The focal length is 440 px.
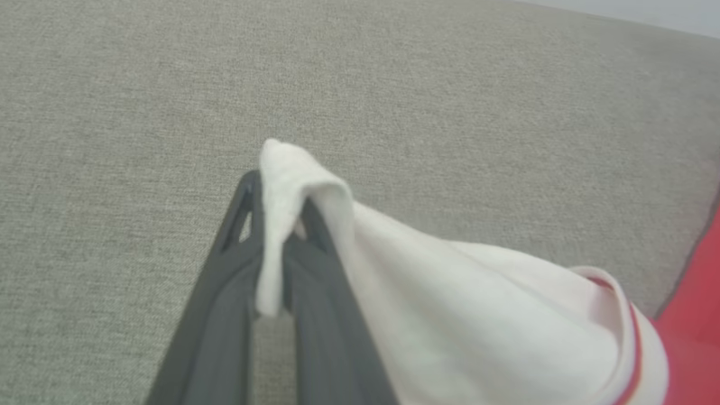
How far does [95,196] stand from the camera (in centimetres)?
19.0

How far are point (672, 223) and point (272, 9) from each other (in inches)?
11.62

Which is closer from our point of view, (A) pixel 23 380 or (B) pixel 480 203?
(A) pixel 23 380

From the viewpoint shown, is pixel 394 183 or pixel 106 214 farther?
pixel 394 183

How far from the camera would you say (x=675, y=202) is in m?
0.283

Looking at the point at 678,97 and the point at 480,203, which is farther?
the point at 678,97

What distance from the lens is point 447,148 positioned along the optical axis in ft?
0.867

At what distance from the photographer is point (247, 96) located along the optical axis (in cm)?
25.3

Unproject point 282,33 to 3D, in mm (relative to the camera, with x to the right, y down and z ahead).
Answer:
(-55, -122, 305)

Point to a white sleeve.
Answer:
(485,326)

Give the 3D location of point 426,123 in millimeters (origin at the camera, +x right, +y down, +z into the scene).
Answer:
(40, -49, 274)

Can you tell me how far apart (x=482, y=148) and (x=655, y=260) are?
10.2cm

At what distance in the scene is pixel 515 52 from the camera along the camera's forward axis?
35.7 cm

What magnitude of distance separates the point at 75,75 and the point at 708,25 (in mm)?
858

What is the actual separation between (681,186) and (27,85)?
1.285 feet

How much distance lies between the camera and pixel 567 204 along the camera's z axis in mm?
260

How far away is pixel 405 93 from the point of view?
0.948ft

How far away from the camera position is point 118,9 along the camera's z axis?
284 millimetres
